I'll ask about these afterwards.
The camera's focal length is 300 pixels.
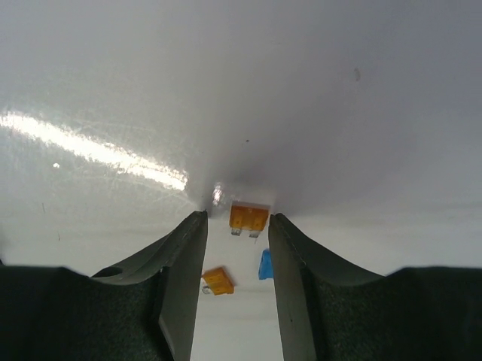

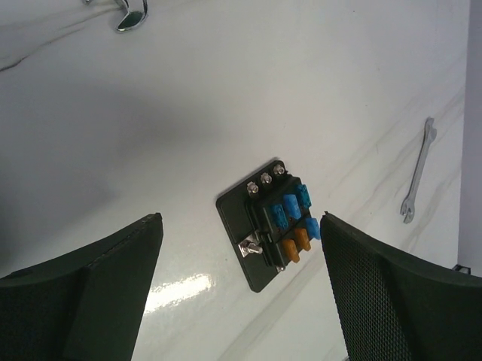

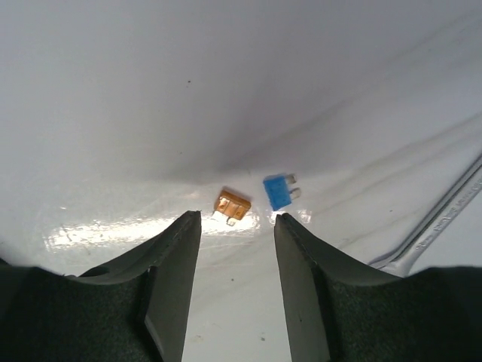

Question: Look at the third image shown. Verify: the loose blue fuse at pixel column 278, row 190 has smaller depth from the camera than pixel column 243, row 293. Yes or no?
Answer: yes

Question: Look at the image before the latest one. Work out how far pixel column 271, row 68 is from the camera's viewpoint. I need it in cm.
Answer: Pixel column 271, row 68 sits about 22.8 cm away.

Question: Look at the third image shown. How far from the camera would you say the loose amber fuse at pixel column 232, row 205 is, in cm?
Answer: The loose amber fuse at pixel column 232, row 205 sits about 17.1 cm away.

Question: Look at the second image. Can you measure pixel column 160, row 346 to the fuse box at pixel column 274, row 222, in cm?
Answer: Just about 11.1 cm.

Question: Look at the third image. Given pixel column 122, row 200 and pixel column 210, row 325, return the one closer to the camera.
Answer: Closer: pixel column 122, row 200

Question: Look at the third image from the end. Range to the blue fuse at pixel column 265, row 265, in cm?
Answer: About 16.9 cm.

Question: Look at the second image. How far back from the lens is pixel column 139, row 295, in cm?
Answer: Roughly 11.9 cm from the viewpoint.

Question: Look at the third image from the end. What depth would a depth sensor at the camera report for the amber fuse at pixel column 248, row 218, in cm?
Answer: About 15.0 cm.

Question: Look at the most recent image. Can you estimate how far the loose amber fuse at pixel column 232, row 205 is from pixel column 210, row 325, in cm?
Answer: My estimate is 9.7 cm.

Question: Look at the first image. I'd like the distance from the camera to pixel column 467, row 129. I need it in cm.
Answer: That's 12.8 cm.

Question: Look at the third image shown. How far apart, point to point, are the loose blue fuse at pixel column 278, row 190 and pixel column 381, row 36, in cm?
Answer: Looks like 9.2 cm.

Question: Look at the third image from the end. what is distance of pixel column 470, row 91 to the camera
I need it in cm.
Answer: Roughly 11.9 cm from the viewpoint.

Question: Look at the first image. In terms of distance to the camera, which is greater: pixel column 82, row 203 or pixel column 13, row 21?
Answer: The more distant is pixel column 82, row 203.

